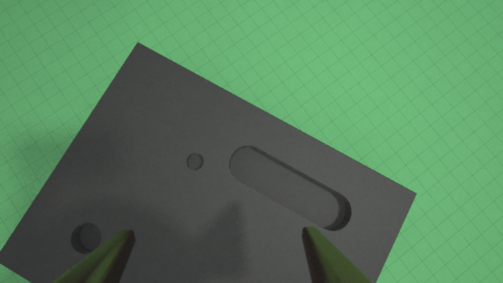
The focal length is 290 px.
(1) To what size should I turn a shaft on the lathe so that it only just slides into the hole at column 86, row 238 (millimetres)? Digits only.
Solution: 18
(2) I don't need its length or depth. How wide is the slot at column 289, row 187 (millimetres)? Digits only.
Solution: 23
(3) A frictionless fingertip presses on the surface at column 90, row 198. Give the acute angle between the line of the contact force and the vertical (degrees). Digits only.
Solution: 0
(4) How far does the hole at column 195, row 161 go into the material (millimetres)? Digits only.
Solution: 5
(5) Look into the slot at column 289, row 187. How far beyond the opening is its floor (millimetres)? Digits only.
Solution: 11
